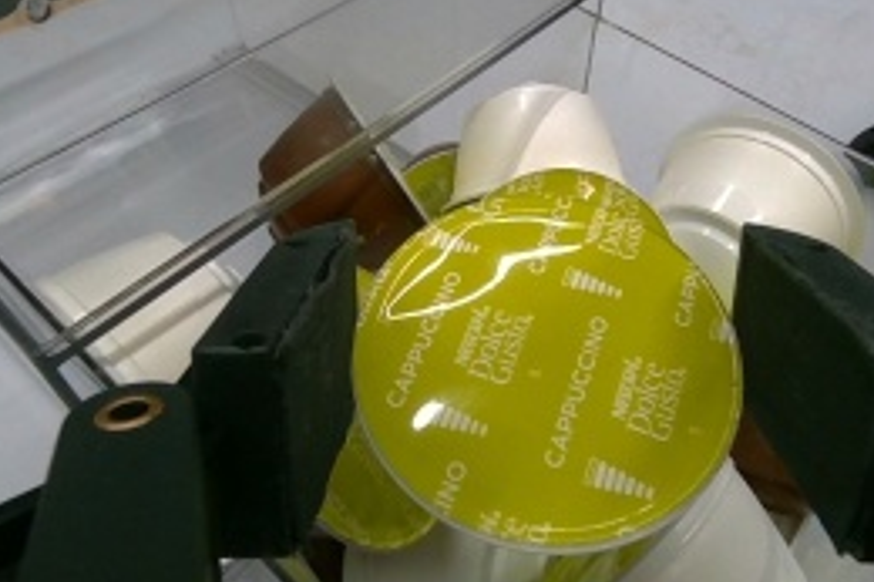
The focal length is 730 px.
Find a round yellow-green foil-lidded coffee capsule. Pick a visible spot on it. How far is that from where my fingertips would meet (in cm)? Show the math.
Where the fingertips would meet: at (536, 284), depth: about 11.4 cm
Round yellow-green foil-lidded coffee capsule: at (549, 368), depth: about 9.4 cm
Forward = object depth - fingertip depth = 9.4 - 11.4 = -2.0 cm
Right of the fingertips: about 0.0 cm
Down from the fingertips: about 1.0 cm
Distance = sqrt(forward^2 + right^2 + down^2) = sqrt((-2.0)^2 + 0.0^2 + 1.0^2) = 2.2 cm
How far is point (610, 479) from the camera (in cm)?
8.9
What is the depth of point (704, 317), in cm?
9.6
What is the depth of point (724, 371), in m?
0.09
